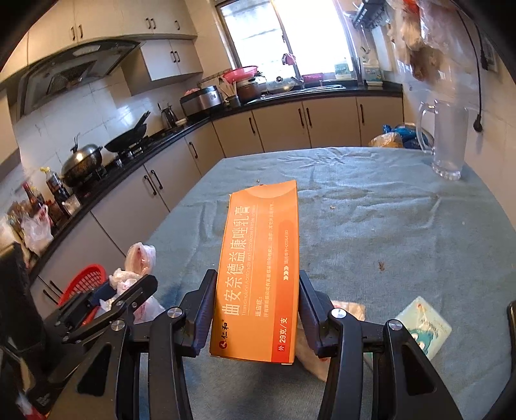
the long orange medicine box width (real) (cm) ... 4
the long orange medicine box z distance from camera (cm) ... 10
